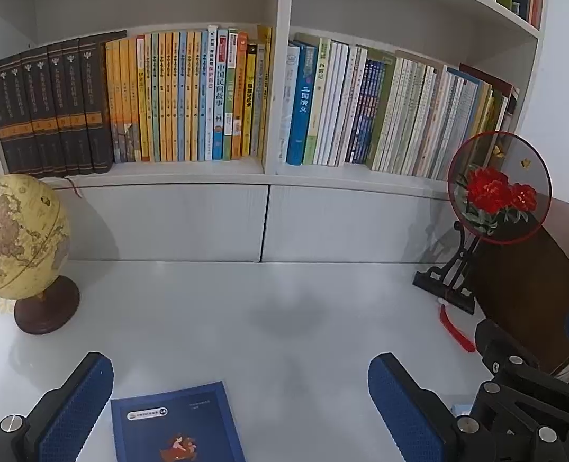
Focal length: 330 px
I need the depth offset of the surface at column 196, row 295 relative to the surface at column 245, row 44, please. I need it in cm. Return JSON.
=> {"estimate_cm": 11.0}
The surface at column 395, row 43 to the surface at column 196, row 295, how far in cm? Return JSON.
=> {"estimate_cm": 66.2}
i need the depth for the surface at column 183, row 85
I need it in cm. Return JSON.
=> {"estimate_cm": 45.4}
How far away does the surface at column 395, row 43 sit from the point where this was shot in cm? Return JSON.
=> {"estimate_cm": 60.0}
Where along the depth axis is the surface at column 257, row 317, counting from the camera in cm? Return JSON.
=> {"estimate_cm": 52.9}
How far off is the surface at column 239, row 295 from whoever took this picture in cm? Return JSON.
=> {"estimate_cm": 56.1}
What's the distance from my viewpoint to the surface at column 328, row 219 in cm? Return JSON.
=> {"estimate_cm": 60.2}
